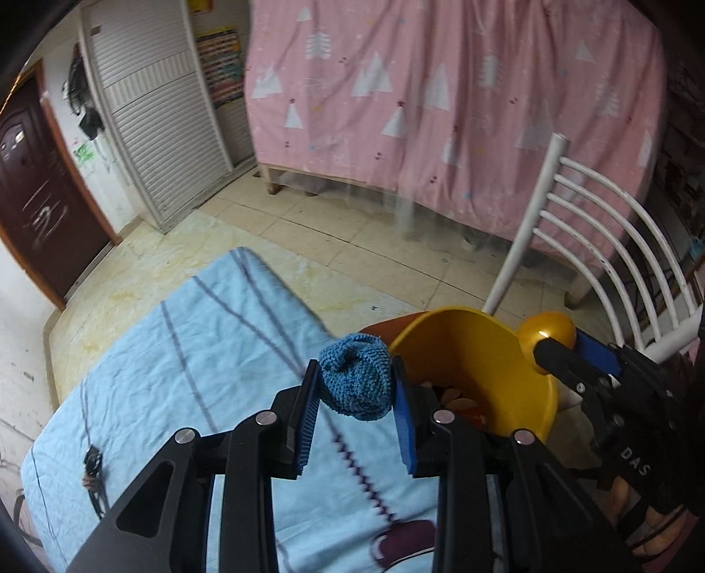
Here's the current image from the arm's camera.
Judging by eye, the blue sheet @ 198,353 is 20cm from the camera.
In this photo, of the crumpled blue knitted cloth @ 357,379 and the point at 281,202, the one closer to the camera is the crumpled blue knitted cloth @ 357,379.
The distance of the blue sheet @ 198,353 from the crumpled blue knitted cloth @ 357,379 is about 17cm.
distance from the point at 281,202 to the pink curtain @ 441,88 is roughly 119cm
Of the yellow bin @ 476,366 and the pink curtain @ 441,88, the camera is closer to the yellow bin.
